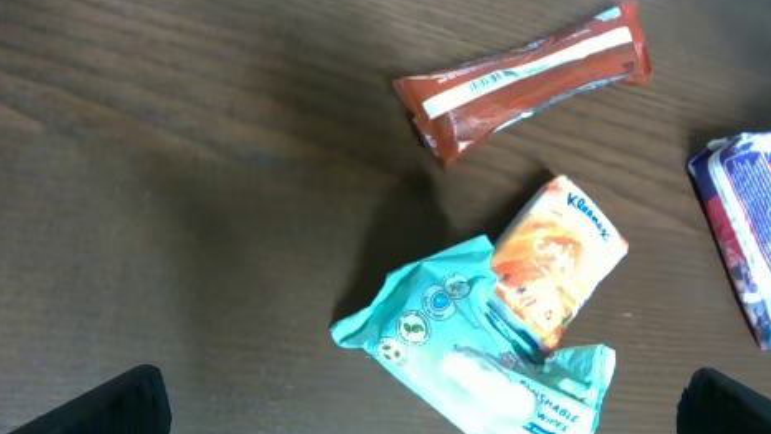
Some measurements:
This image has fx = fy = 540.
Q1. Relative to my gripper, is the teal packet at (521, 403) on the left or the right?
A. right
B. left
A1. A

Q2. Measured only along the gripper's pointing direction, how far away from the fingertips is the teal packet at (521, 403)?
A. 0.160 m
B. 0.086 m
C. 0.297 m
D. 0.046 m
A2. B

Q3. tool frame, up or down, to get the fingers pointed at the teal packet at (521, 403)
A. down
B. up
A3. A

